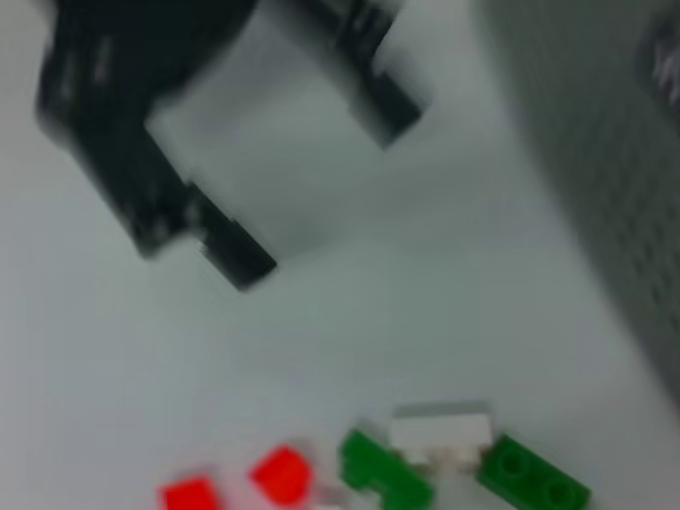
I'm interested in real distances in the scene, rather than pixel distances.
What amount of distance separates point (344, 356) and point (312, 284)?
31 mm

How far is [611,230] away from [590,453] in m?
0.073

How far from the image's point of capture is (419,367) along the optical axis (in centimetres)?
31.9

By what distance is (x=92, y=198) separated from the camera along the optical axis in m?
0.353

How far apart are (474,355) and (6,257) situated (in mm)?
177

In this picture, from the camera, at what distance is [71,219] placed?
34.9cm

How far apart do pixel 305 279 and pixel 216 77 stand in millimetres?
100

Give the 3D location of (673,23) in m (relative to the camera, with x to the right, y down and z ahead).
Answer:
(0.081, -0.057, 0.232)

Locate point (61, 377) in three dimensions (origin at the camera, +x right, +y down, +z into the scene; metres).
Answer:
(-0.099, 0.044, 0.320)

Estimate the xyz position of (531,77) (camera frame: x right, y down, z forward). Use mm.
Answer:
(66, -61, 323)

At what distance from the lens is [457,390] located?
315mm

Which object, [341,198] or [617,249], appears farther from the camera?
[341,198]

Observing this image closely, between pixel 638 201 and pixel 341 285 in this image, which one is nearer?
pixel 638 201

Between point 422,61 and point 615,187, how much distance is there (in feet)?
0.394

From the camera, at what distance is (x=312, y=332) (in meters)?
0.325

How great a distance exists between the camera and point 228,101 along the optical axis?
1.220 feet

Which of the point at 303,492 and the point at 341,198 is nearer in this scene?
the point at 303,492

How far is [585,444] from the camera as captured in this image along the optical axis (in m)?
0.305

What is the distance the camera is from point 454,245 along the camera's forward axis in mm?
340

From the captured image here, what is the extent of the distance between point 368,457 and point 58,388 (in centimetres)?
11.3

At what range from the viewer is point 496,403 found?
1.024 ft
